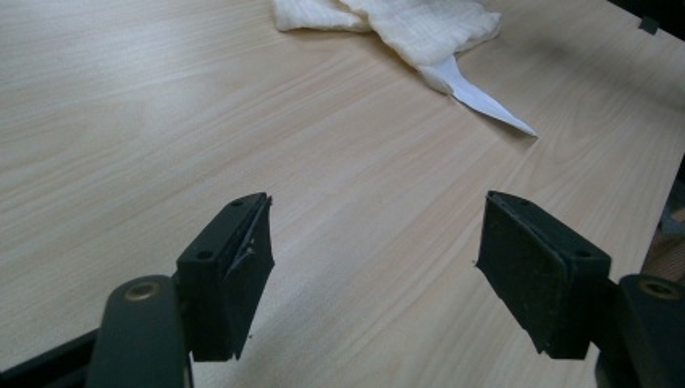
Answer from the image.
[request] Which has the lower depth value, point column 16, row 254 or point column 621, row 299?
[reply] Point column 621, row 299
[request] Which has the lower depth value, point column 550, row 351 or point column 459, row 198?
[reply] Point column 550, row 351
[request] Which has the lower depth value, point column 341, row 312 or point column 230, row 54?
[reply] Point column 341, row 312
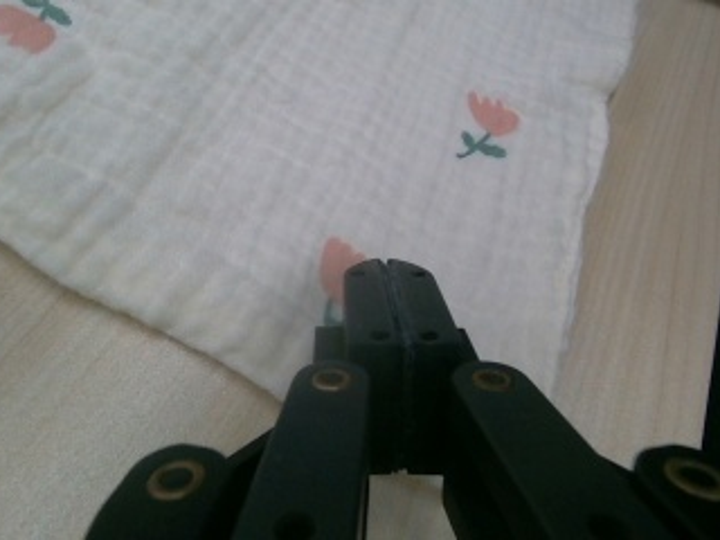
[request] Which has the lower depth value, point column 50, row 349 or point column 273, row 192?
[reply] Point column 50, row 349
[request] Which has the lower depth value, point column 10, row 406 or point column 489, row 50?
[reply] Point column 10, row 406
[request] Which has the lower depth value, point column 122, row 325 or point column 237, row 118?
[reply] Point column 122, row 325
